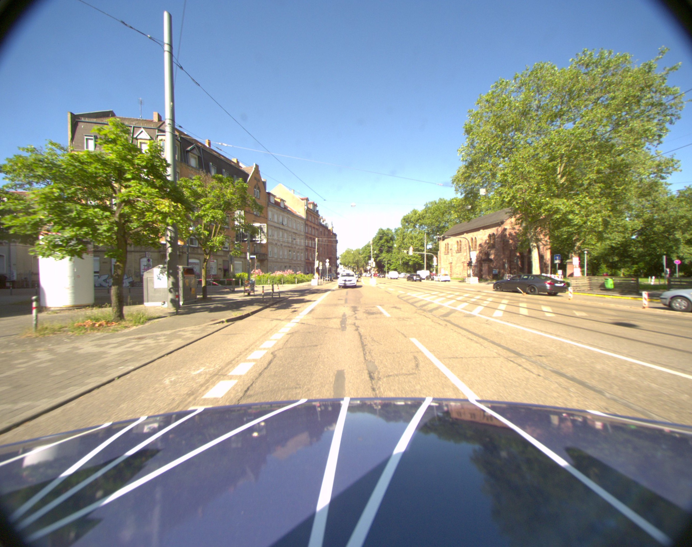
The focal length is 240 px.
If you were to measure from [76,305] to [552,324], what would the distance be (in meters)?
17.1

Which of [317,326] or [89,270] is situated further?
[89,270]

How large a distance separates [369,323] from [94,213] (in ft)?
29.4

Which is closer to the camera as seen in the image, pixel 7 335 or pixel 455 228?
pixel 7 335

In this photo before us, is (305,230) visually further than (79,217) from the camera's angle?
Yes

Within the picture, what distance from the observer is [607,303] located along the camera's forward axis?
14.5 meters

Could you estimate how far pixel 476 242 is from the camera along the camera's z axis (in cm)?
4569

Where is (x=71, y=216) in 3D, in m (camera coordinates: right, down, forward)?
(-7.02, -1.51, 6.18)

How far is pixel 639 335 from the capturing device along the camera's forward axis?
6768mm

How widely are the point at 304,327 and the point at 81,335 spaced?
5.57m

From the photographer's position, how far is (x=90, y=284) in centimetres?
970

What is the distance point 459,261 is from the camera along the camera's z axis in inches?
1972

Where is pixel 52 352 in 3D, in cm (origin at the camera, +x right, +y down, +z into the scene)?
(-644, 167, 531)

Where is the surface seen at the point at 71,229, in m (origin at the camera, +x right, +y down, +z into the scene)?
(-7.04, -1.20, 6.21)

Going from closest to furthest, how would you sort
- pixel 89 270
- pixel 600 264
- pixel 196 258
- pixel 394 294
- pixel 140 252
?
1. pixel 89 270
2. pixel 394 294
3. pixel 140 252
4. pixel 196 258
5. pixel 600 264

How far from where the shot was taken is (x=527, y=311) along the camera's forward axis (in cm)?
1068

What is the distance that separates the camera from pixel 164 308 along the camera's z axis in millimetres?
10091

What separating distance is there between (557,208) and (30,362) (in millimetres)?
31976

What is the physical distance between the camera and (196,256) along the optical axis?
31330mm

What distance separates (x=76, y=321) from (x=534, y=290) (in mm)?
23522

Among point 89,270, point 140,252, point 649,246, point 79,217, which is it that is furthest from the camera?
point 649,246

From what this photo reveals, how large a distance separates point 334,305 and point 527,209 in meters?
22.7

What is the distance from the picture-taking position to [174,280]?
993 cm
